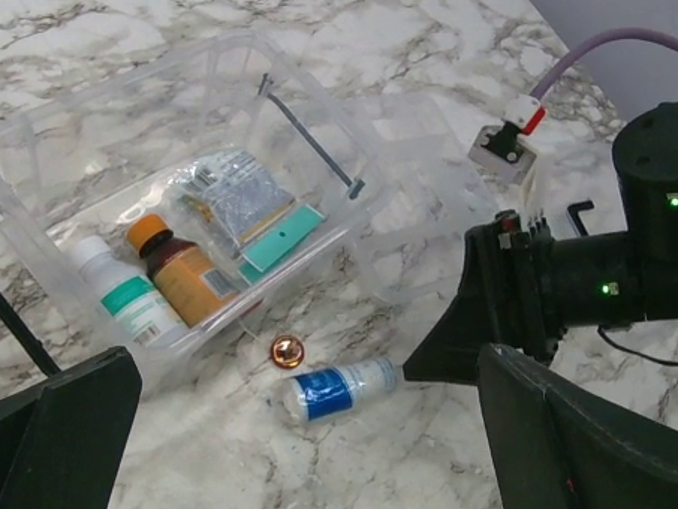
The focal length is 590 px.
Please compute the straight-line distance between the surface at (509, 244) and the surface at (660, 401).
roughly 336 mm
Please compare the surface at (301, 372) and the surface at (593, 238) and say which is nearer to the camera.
the surface at (593, 238)
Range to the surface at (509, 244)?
roughly 351 mm
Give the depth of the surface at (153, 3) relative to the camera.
roughly 561 mm
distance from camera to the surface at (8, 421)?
roughly 91 mm
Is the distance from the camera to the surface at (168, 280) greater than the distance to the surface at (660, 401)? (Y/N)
N
